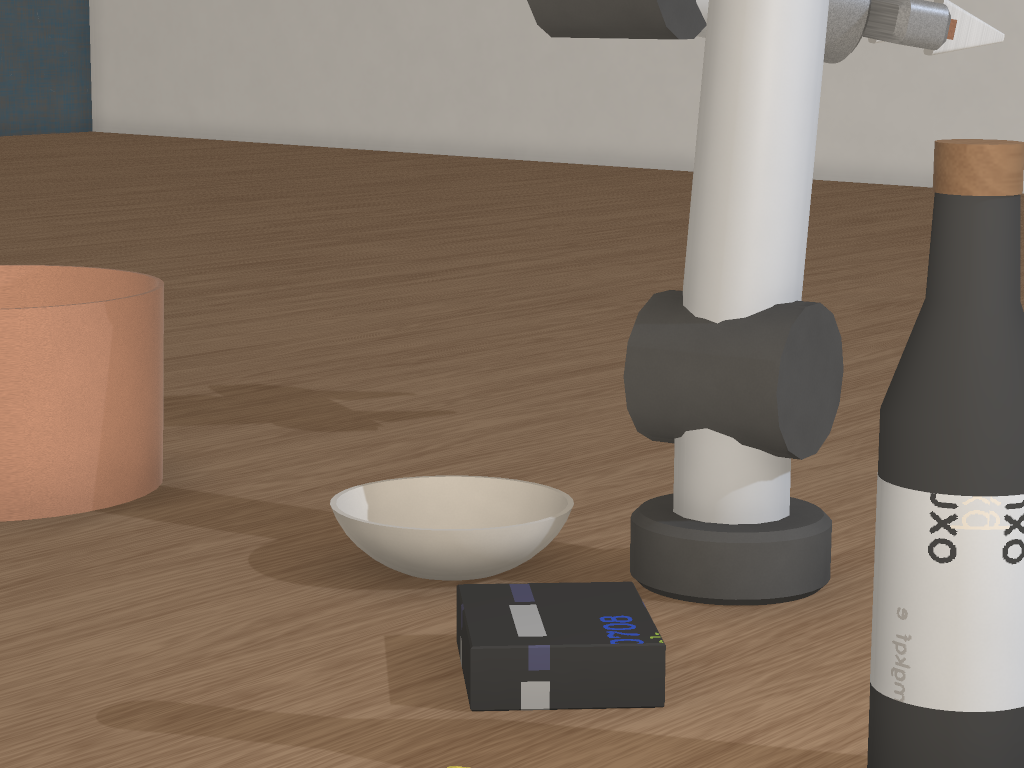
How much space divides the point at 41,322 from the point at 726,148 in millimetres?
386

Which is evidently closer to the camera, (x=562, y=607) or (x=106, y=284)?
(x=562, y=607)

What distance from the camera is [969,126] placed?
326.8 centimetres

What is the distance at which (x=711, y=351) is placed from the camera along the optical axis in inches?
39.84

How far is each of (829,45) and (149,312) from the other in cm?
40.6

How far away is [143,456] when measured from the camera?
1.23 m

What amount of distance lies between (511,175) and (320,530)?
2377 mm

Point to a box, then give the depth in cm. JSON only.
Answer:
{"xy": [559, 647], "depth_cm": 86.3}

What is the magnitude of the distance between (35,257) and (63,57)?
2229mm

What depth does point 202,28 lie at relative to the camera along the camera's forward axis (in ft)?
14.14

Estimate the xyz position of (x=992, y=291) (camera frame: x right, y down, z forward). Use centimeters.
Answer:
(16.1, -3.1, 73.3)

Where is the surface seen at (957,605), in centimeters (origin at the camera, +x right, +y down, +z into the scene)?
(15.0, 7.5, 73.8)

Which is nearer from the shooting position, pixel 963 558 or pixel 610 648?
pixel 963 558

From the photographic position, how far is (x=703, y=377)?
3.324ft

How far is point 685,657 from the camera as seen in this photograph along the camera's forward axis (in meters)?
0.94

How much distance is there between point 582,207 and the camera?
9.732ft

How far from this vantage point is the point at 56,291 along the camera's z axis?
1340 mm

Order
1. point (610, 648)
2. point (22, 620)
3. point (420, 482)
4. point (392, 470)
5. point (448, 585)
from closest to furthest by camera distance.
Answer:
point (610, 648) < point (22, 620) < point (448, 585) < point (420, 482) < point (392, 470)
